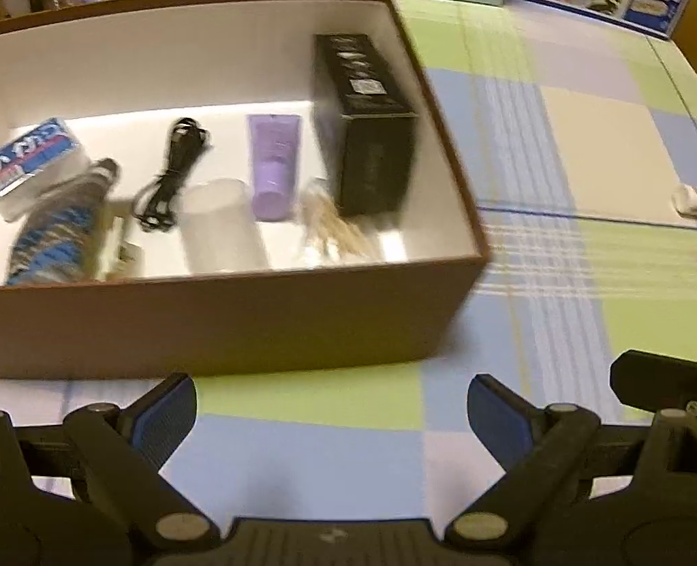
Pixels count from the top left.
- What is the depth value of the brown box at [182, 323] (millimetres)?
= 228
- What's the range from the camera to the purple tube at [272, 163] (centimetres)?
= 34.8
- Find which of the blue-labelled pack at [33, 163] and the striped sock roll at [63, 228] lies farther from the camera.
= blue-labelled pack
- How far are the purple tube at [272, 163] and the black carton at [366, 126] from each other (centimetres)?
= 9.2
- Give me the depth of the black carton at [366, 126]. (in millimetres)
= 282
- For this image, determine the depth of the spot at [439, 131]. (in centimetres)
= 26.2
